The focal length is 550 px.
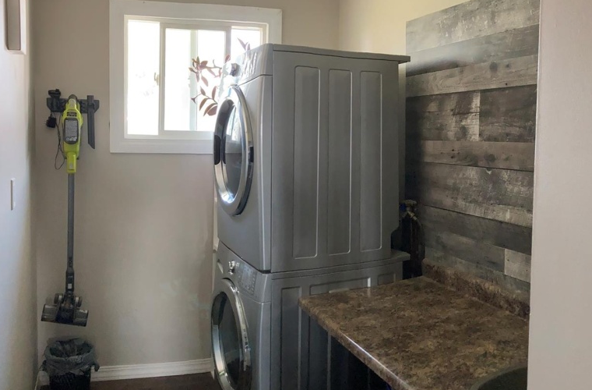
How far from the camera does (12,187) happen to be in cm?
208

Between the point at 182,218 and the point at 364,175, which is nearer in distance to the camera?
the point at 364,175

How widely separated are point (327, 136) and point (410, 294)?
67 centimetres

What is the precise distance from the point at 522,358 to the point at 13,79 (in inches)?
79.5

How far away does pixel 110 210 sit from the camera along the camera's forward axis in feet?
9.72

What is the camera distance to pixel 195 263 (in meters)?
3.10

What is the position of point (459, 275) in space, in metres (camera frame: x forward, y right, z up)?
(2.11, 0.63, -0.31)

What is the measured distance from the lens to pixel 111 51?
2873mm

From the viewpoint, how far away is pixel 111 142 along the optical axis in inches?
115

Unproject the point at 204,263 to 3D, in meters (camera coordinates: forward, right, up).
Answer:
(3.12, -0.52, -0.39)

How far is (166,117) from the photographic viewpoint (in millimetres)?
3087

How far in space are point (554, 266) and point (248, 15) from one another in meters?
2.65

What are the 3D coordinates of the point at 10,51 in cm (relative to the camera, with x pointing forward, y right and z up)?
(200, -104, 52)

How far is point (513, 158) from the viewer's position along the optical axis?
6.06ft

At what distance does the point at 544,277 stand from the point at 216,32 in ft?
8.89

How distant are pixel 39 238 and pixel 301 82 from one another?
1.74 meters

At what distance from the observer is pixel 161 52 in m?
3.03

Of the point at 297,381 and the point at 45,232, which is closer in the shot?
the point at 297,381

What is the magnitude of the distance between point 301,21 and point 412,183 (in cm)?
127

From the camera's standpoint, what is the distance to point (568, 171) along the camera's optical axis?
675mm
